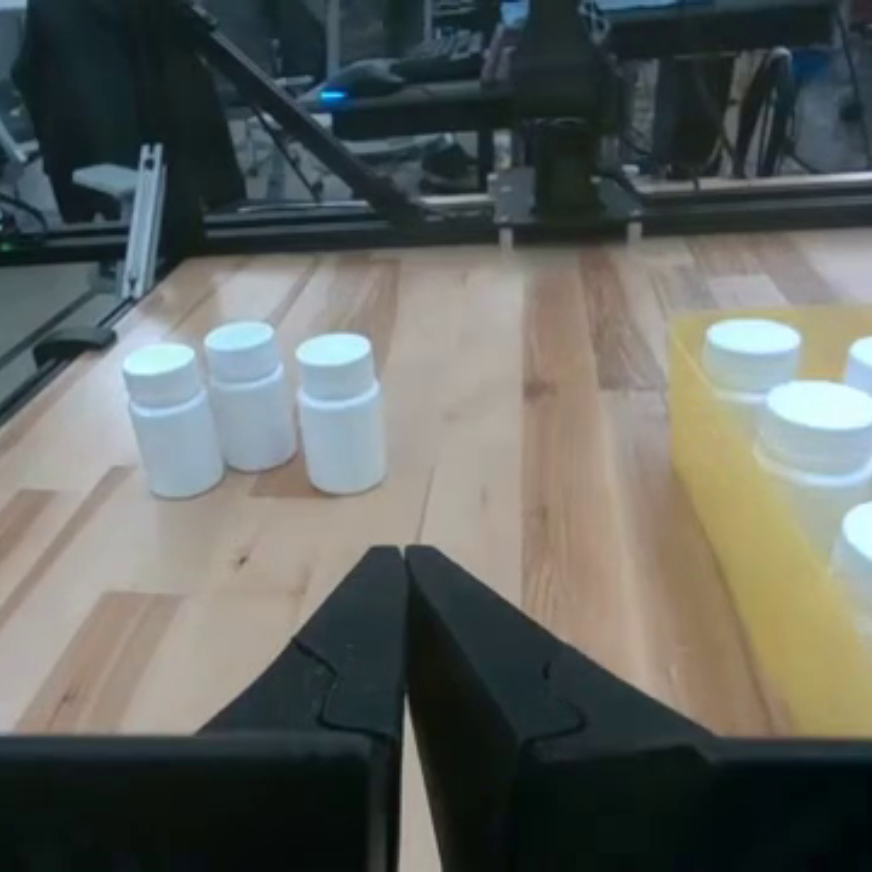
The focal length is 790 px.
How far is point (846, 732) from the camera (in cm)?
20.6
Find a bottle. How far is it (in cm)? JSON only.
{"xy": [170, 410], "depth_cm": 37.5}
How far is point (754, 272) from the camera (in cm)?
58.3
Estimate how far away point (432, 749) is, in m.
0.086
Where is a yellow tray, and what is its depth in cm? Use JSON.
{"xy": [839, 698], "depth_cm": 20.7}
